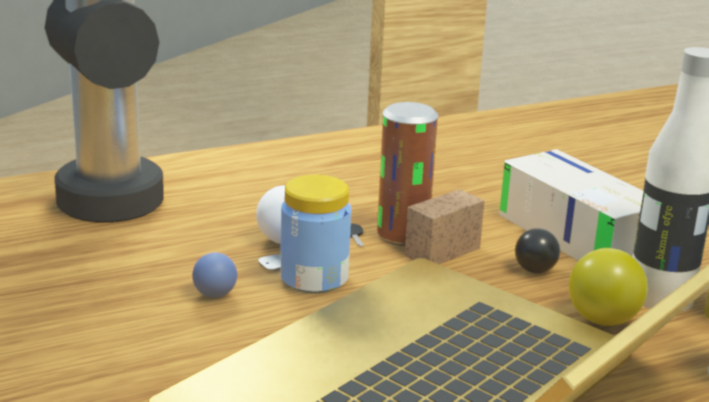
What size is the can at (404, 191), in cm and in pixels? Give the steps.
Real size ≈ 13.9 cm
Endpoints: (400, 244), (411, 102)
Size in pixels = √((411 − 400)² + (244 − 102)²) = 142 px
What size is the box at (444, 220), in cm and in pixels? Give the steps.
Real size ≈ 6.7 cm
Endpoints: (442, 262), (446, 194)
Size in pixels = √((446 − 442)² + (262 − 194)²) = 68 px
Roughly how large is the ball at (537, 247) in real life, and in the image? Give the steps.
Real size ≈ 4.2 cm
Endpoints: (537, 228), (537, 273)
Size in pixels = 273 − 228 = 45 px
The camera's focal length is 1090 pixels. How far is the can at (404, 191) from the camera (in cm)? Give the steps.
Distance = focal length × real size ÷ size in pixels = 1090 × 13.9 ÷ 142 = 106.7 cm
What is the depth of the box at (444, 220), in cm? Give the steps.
Distance = focal length × real size ÷ size in pixels = 1090 × 6.7 ÷ 68 = 107.4 cm
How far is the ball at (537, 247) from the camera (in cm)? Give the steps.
Distance = focal length × real size ÷ size in pixels = 1090 × 4.2 ÷ 45 = 101.7 cm
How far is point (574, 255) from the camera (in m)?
1.060
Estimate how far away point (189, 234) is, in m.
1.078
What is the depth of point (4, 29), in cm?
359.3
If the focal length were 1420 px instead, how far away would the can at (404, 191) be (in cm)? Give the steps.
Distance = focal length × real size ÷ size in pixels = 1420 × 13.9 ÷ 142 = 139.0 cm
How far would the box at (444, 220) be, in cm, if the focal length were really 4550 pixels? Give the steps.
Distance = focal length × real size ÷ size in pixels = 4550 × 6.7 ÷ 68 = 448.3 cm
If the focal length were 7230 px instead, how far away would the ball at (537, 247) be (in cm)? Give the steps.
Distance = focal length × real size ÷ size in pixels = 7230 × 4.2 ÷ 45 = 674.8 cm
